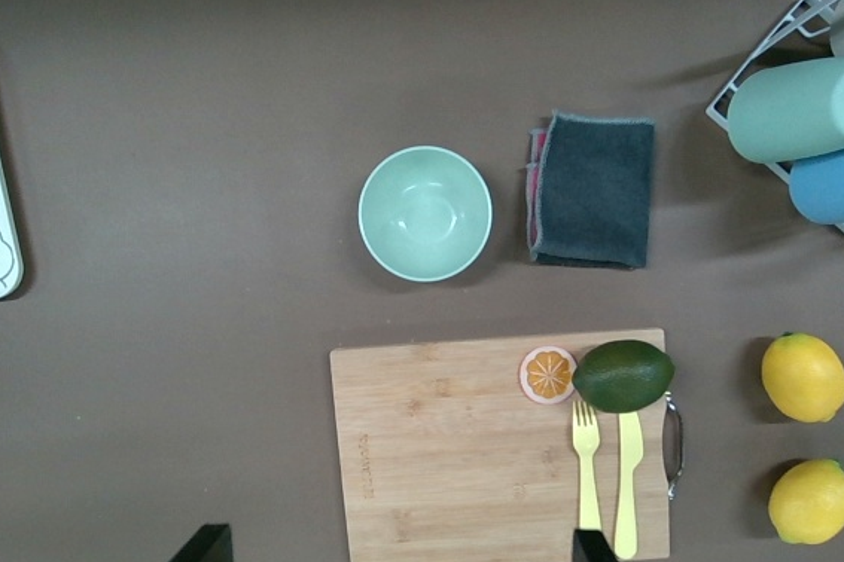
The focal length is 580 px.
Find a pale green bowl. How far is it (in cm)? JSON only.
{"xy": [424, 213], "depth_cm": 55.6}
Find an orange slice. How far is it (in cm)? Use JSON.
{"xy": [547, 373], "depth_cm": 56.3}
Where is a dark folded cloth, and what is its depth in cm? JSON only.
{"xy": [591, 191], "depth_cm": 54.4}
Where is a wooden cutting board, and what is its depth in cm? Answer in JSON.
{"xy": [442, 458], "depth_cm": 58.1}
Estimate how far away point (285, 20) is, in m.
0.555
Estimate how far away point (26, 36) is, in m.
0.565
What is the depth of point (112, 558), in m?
0.622
